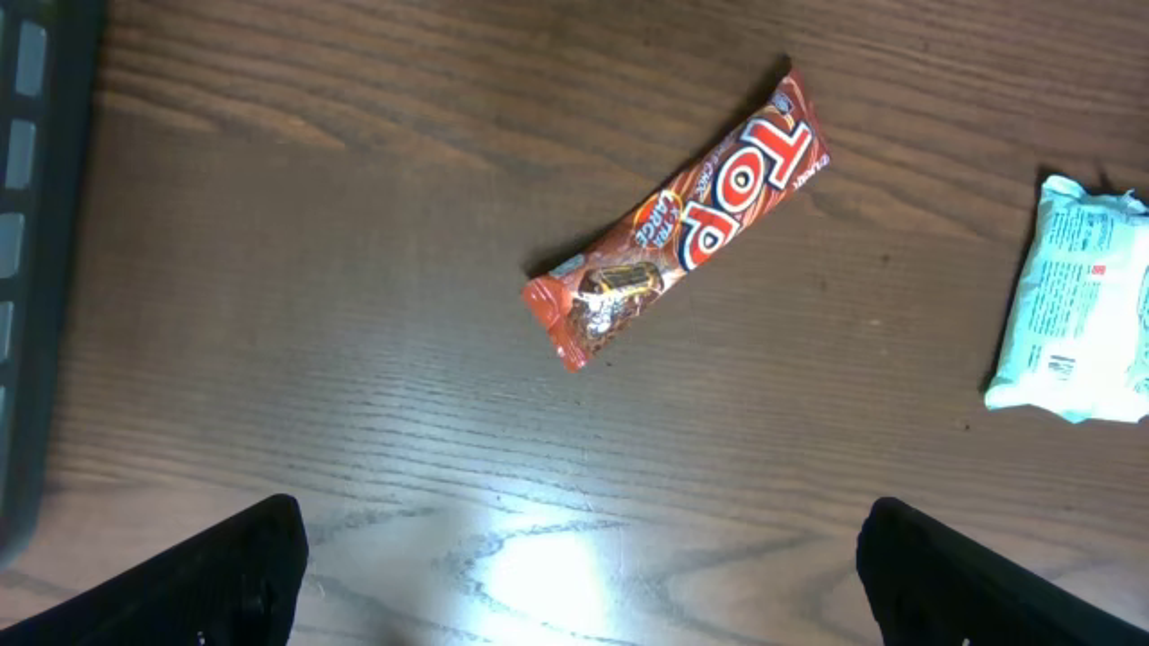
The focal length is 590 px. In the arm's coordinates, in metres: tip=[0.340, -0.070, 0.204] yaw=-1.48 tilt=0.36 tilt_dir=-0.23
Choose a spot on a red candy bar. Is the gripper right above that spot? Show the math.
Red candy bar: pixel (604, 286)
Going straight down, the gripper lands at: (528, 342)
Offset right in the picture ~ 0.035 m
Offset up in the picture ~ 0.031 m
Picture right, in the arm's axes = (cos(yaw), sin(yaw)) = (cos(-1.48), sin(-1.48)) = (0.091, -0.996)
Picture up, in the arm's axes = (-sin(yaw), cos(yaw)) = (0.996, 0.091)
Move = offset right * picture right + offset up * picture up = 0.035 * (0.091, -0.996) + 0.031 * (0.996, 0.091) = (0.034, -0.032) m
Goal = tip + move = (0.340, -0.070) + (0.034, -0.032) = (0.374, -0.102) m
Distance to move = sqrt(0.034**2 + (-0.032)**2) = 0.047 m
Lined up (within 0.02 m)? 0.047 >= 0.02, so no
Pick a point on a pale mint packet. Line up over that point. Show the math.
Pale mint packet: pixel (1074, 349)
Going straight down, the gripper lands at: (528, 342)
Offset right in the picture ~ 0.308 m
Offset up in the picture ~ -0.003 m
Picture right, in the arm's axes = (cos(yaw), sin(yaw)) = (cos(-1.48), sin(-1.48)) = (0.091, -0.996)
Picture up, in the arm's axes = (-sin(yaw), cos(yaw)) = (0.996, 0.091)
Move = offset right * picture right + offset up * picture up = 0.308 * (0.091, -0.996) + (-0.003) * (0.996, 0.091) = (0.025, -0.307) m
Goal = tip + move = (0.340, -0.070) + (0.025, -0.307) = (0.365, -0.377) m
Distance to move = sqrt(0.025**2 + (-0.307)**2) = 0.308 m
Lined up to begin with (within 0.02 m)? 0.308 >= 0.02, so no
